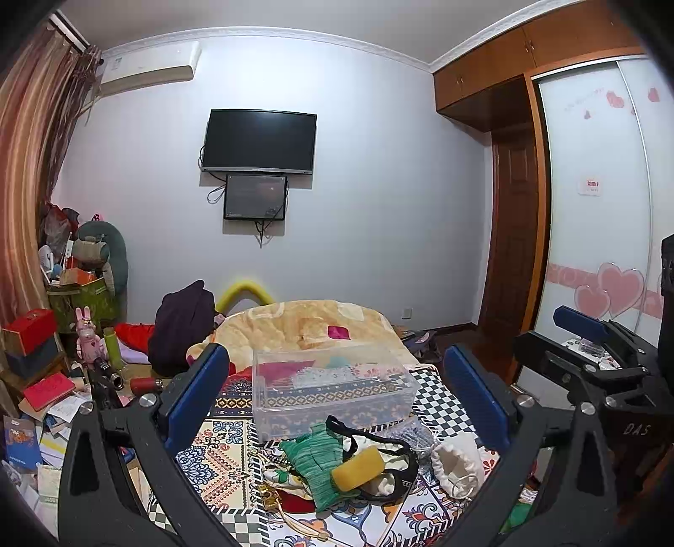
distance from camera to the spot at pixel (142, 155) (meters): 1.27
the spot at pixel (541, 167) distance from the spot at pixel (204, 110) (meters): 2.14
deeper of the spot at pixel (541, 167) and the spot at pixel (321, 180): spot at pixel (321, 180)
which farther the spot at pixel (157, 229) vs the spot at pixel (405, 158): spot at pixel (405, 158)
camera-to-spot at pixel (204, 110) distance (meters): 1.35
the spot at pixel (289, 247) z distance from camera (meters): 1.72
